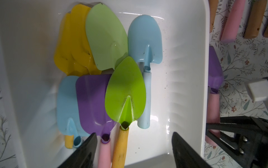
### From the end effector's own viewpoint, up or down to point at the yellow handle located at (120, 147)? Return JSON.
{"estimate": "down"}

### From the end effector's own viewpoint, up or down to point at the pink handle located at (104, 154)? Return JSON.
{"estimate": "down"}

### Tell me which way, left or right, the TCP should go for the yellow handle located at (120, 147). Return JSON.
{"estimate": "left"}

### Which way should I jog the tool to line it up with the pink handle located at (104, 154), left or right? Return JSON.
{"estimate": "left"}

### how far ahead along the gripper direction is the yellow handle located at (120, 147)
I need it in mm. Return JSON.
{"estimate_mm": 34}

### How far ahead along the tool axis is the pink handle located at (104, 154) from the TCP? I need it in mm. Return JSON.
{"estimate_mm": 27}

